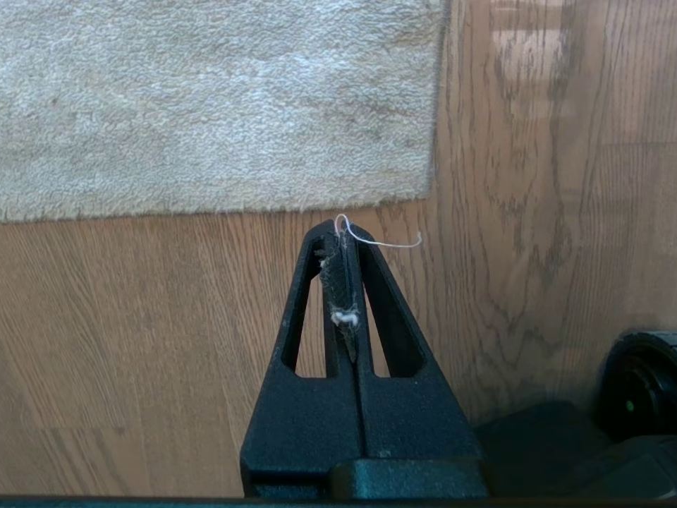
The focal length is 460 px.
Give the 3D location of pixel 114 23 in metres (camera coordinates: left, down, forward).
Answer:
(0.188, -0.193, 0.372)

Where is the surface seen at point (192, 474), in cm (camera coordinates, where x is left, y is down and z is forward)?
(19.3, 29.2, 58.8)

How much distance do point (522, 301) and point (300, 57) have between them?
0.33m

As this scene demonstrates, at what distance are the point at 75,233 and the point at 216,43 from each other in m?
0.24

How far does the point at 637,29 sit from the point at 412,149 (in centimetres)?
20.3

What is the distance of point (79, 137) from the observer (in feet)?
1.34

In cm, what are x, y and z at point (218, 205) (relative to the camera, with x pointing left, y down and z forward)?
(11.3, -4.5, 42.6)

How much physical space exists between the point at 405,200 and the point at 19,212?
1.252ft

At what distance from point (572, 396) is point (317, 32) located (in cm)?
48.5

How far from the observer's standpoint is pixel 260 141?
15.90 inches

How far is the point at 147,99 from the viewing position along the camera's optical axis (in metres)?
0.40

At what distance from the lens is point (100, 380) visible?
1.735ft

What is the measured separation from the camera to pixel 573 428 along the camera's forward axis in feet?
1.67

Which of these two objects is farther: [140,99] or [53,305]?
[53,305]

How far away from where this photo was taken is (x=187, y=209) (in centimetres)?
43.1

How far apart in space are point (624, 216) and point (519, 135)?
0.448ft

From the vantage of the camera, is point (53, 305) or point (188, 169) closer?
point (188, 169)

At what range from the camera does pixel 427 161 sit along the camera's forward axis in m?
0.43

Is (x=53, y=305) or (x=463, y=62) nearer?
(x=463, y=62)

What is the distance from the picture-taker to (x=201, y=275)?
476 mm

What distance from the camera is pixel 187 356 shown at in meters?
0.52

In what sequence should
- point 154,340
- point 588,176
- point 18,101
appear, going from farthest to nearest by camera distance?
1. point 154,340
2. point 588,176
3. point 18,101

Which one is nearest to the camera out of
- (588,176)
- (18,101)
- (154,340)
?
(18,101)
